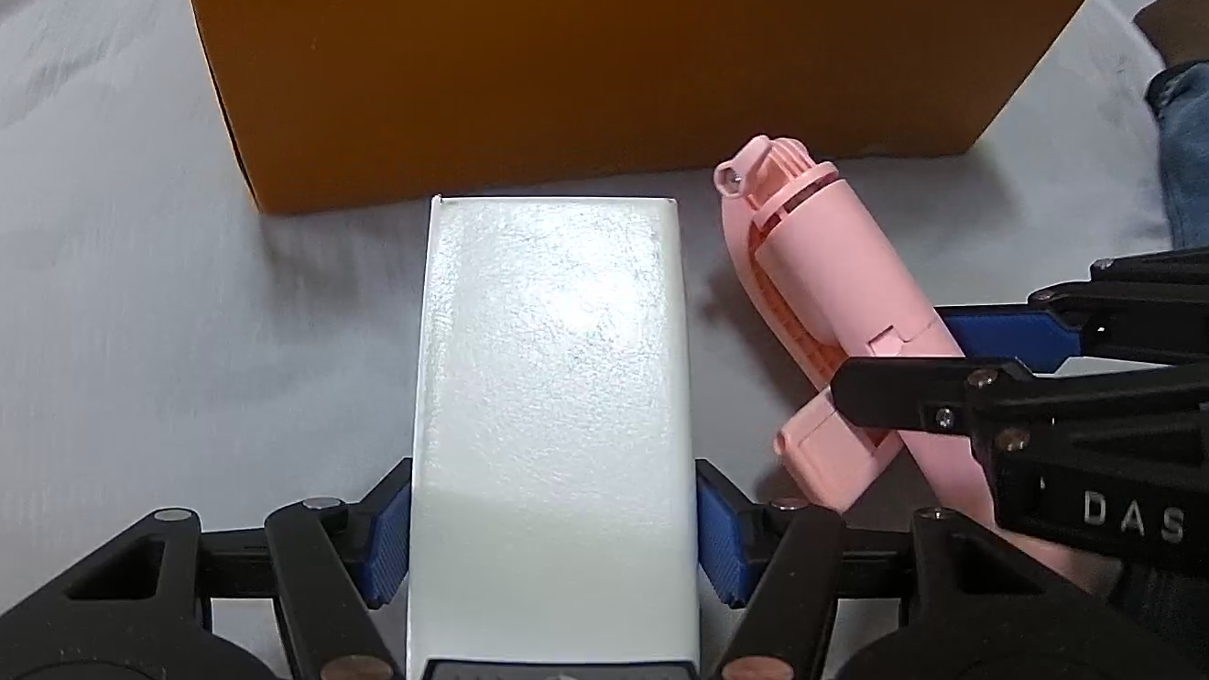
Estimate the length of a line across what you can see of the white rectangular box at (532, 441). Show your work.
True span ≈ 5.4 cm
Edge pixels: (413, 444), (691, 438)
Span in the image = √((691 - 413)² + (444 - 438)²) = 278 px
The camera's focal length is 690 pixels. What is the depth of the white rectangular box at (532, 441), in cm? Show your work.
Depth = focal length · true span / span in the image = 690 · 5.4 / 278 = 13.4 cm
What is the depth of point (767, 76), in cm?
20.6
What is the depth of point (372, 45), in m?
0.163
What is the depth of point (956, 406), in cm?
12.3
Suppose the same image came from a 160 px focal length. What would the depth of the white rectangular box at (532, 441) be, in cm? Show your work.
Depth = focal length · true span / span in the image = 160 · 5.4 / 278 = 3.1 cm
